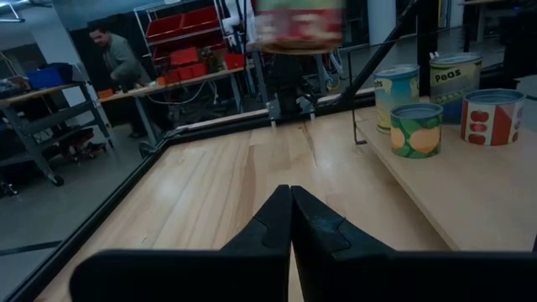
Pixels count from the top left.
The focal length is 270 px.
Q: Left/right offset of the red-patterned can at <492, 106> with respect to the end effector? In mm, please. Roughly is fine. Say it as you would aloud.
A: two hundred sixty-eight millimetres right
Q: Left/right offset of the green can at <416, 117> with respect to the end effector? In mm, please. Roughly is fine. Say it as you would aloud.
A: one hundred seventy-four millimetres right
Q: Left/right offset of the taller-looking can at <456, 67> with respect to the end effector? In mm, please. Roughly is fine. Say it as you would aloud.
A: two hundred sixty-three millimetres right
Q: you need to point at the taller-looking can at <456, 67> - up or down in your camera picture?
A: up
